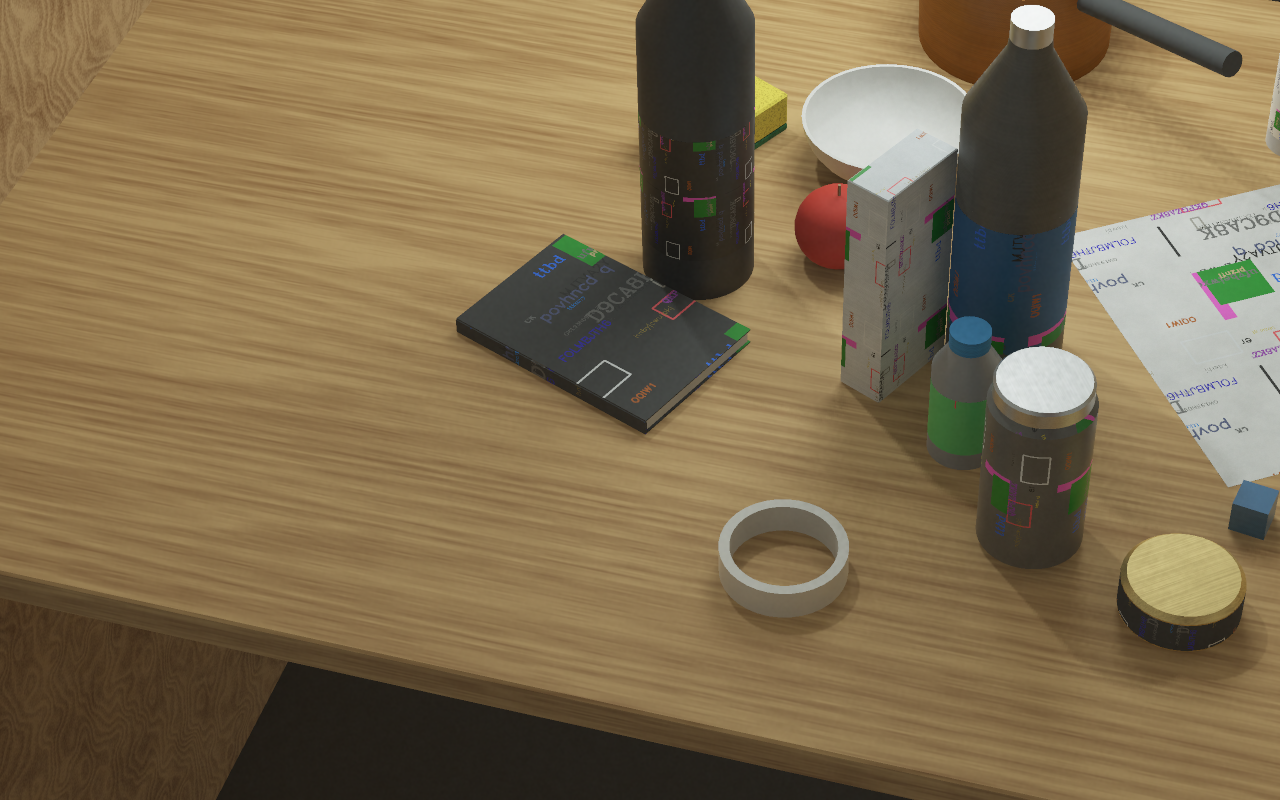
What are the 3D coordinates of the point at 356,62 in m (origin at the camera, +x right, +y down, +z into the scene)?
(-0.246, -0.292, 2.369)

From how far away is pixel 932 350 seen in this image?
6.783 feet

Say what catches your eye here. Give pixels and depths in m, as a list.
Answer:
- jar (1037, 457): 1.832 m
- bottle (961, 394): 1.937 m

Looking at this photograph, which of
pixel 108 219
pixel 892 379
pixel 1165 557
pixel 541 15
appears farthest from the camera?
pixel 541 15

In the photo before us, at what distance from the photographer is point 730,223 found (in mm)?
2087

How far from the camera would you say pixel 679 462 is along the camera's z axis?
200.0 centimetres

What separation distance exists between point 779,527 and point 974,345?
0.189m

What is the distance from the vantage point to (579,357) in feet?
6.778

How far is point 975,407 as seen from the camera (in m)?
1.944

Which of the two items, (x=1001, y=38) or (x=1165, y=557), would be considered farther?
(x=1001, y=38)

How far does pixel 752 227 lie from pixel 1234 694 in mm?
540

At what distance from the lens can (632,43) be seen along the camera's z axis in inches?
93.66

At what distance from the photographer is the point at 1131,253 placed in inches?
84.96

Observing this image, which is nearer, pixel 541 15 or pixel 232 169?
pixel 232 169

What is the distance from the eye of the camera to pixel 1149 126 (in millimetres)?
2276

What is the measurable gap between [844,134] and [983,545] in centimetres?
47.8

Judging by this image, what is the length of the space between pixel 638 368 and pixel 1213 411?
1.405 feet

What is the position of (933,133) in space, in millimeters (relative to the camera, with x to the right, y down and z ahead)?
(243, -220, 2261)
